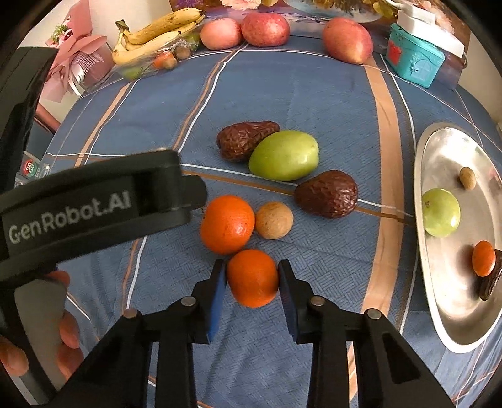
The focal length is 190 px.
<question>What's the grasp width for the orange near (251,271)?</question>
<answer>I'd put it at 2.9 centimeters.</answer>
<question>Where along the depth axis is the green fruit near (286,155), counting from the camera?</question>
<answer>The green fruit near (286,155) sits about 12.1 centimeters away.</answer>
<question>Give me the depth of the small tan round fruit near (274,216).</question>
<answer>Approximately 12.1 centimeters.</answer>
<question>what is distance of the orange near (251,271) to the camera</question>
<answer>That's 10.4 centimeters.</answer>
